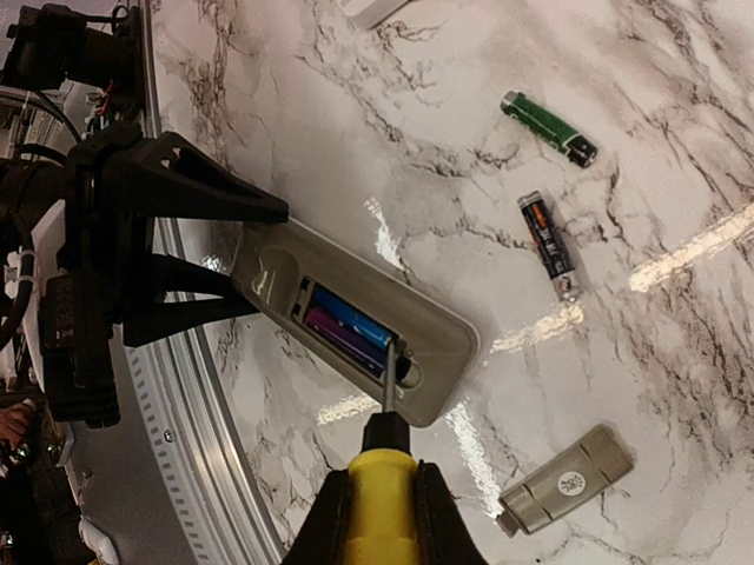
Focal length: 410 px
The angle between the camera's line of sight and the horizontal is 58°.
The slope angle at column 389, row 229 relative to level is 0°.
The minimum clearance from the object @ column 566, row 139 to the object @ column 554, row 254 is 2 centimetres.
